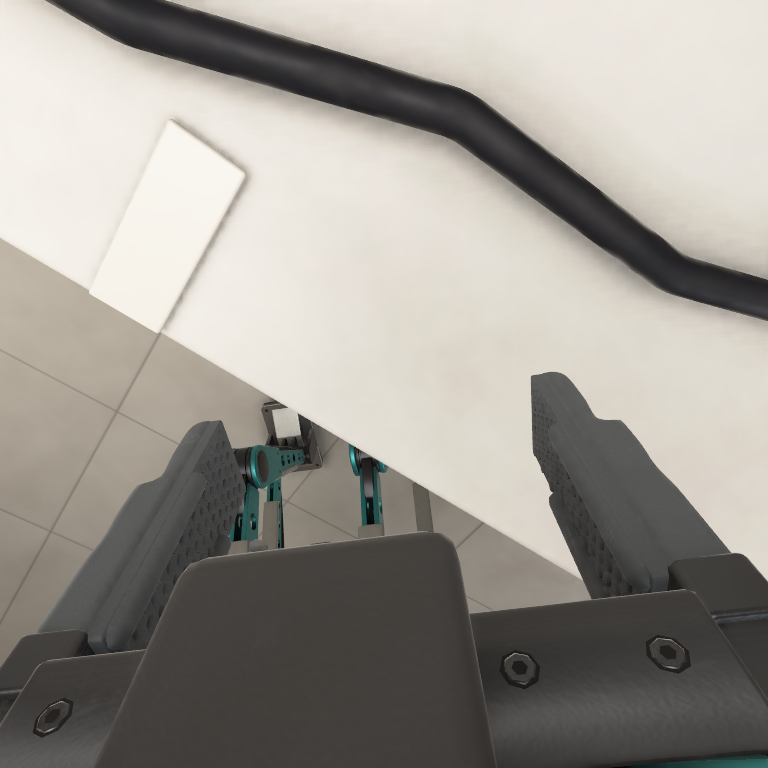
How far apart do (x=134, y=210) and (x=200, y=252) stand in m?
0.042

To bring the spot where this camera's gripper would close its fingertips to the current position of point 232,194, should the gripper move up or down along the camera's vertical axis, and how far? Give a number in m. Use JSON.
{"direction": "up", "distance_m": 0.124}

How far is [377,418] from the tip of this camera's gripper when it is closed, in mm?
199

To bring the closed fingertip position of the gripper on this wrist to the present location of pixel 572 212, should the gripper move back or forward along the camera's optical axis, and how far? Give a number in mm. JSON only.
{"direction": "forward", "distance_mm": 101}

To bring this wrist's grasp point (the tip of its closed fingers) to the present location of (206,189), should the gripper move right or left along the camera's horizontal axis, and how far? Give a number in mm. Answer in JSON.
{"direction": "left", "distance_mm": 99}

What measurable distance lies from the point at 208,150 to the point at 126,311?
0.374ft

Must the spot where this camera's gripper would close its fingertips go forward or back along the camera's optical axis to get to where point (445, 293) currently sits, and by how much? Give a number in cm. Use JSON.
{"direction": "forward", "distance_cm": 15.7}

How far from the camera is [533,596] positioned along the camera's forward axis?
5.156 feet

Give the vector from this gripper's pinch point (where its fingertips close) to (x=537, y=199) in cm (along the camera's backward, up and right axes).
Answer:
(-10.5, 11.4, 8.3)

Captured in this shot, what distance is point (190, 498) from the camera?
4.82 inches

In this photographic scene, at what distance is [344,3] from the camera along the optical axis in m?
0.246

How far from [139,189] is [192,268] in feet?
0.165

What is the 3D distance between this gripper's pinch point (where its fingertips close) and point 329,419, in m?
0.203

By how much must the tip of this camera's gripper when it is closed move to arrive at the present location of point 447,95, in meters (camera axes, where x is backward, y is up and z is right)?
(-0.077, 0.153, 0.031)

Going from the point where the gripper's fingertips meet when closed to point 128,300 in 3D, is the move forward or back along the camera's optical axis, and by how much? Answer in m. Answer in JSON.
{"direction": "forward", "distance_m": 0.153}

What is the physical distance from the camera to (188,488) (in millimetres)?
125

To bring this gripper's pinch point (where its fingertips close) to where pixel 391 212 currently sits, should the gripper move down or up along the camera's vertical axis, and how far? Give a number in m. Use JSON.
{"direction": "up", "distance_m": 0.117}

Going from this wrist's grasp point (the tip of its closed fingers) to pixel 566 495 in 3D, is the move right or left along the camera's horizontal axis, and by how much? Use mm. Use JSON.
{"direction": "right", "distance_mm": 47}

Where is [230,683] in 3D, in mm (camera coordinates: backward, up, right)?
(-42, -25, -13)

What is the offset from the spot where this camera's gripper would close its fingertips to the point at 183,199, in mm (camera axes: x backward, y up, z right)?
(-126, 122, -113)
